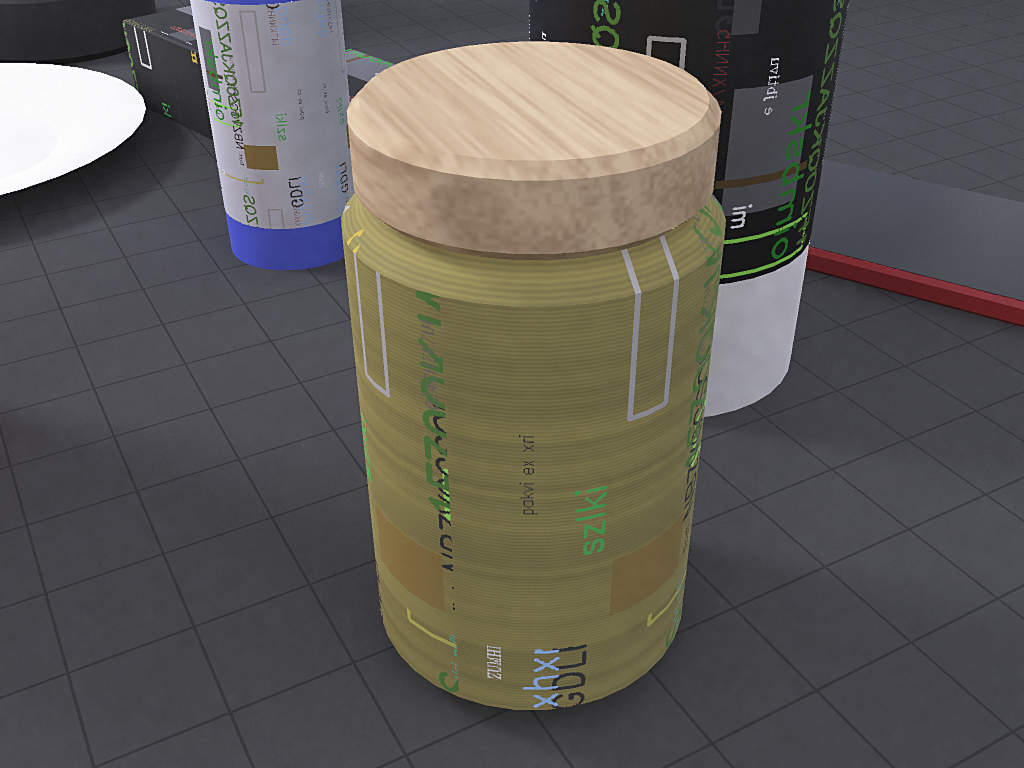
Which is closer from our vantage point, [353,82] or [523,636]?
[523,636]

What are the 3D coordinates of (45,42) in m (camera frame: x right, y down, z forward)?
(-0.227, -0.166, 0.529)

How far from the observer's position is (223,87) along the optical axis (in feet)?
1.076

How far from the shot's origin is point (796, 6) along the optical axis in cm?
23.3

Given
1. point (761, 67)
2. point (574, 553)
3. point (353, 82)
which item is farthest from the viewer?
point (353, 82)

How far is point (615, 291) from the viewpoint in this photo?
156 mm

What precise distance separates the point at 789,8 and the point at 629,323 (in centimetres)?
11.1

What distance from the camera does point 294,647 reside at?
223 mm

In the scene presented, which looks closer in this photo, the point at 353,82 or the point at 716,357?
the point at 716,357

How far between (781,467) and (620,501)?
0.345ft

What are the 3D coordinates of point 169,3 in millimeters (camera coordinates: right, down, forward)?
(-199, -221, 633)

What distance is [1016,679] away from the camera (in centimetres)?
21.5

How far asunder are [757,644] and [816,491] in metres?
0.054

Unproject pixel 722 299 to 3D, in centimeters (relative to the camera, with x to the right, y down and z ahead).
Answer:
(5.2, -2.1, 26.9)

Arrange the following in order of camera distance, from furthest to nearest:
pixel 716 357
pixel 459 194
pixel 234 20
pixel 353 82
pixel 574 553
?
pixel 353 82 > pixel 234 20 > pixel 716 357 > pixel 574 553 > pixel 459 194

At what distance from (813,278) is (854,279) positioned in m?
0.013

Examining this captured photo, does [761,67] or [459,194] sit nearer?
[459,194]

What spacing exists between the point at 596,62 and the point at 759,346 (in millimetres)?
122

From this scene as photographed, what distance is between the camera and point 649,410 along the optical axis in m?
0.171

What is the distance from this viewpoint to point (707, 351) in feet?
0.591

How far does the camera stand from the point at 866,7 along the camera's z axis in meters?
0.618

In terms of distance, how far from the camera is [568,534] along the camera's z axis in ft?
0.585

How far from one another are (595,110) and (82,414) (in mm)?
188
